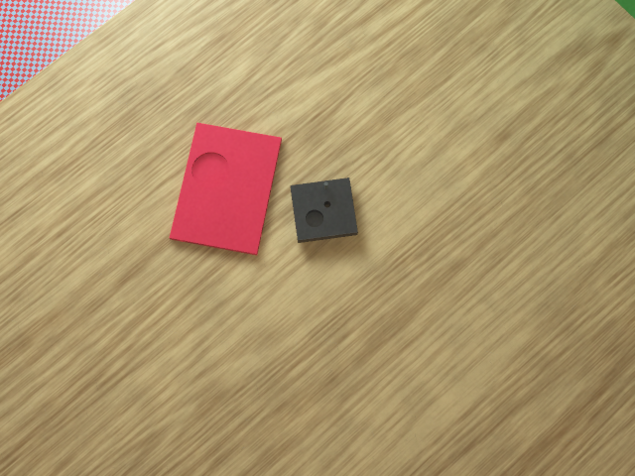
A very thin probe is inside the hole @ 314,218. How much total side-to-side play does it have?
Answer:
25 mm
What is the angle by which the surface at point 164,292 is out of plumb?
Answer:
90°
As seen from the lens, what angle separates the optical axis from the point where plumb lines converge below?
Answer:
14°
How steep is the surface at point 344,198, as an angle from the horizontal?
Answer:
0°
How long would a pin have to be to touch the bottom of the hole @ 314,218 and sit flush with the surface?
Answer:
11 mm
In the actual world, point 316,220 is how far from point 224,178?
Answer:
145 mm
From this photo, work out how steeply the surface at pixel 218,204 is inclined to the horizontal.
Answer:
0°
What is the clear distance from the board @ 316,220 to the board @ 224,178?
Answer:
27 mm
